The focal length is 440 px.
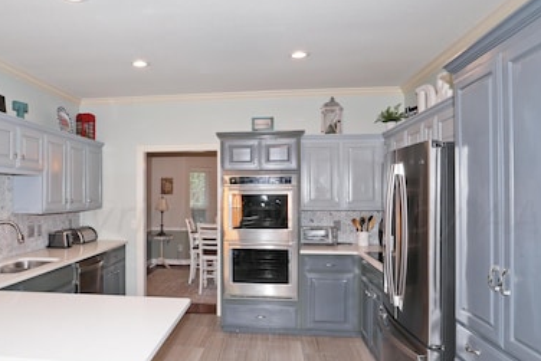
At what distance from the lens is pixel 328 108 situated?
16.8ft

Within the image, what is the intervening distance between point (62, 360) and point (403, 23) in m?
3.13

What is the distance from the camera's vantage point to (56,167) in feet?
13.6

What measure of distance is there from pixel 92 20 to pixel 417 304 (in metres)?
2.77

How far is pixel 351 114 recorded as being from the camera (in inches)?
212

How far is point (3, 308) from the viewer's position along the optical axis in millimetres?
2015

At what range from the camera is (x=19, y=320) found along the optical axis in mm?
1824

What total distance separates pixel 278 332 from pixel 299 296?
0.48 metres

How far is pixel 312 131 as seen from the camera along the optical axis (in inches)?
210

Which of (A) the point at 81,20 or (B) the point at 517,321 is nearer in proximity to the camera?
(B) the point at 517,321

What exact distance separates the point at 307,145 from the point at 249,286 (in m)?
1.69

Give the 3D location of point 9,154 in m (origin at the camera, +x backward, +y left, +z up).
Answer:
(-3.34, 2.16, 0.22)

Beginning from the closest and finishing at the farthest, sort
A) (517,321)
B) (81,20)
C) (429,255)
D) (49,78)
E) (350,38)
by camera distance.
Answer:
(517,321) < (429,255) < (81,20) < (350,38) < (49,78)

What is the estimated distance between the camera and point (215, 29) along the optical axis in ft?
10.8

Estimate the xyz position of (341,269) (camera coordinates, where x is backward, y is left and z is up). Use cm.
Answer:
(-471, -72, -96)

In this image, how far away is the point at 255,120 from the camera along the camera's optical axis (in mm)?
5275

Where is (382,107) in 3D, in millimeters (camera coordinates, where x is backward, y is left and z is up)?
(-5406, -1237, 824)

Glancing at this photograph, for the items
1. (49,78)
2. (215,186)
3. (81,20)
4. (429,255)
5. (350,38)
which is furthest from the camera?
(215,186)

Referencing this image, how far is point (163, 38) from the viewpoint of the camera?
11.1ft

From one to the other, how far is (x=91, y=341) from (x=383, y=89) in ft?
15.0

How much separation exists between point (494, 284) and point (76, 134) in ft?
14.4

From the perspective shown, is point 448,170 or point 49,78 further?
point 49,78

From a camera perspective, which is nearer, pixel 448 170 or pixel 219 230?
pixel 448 170
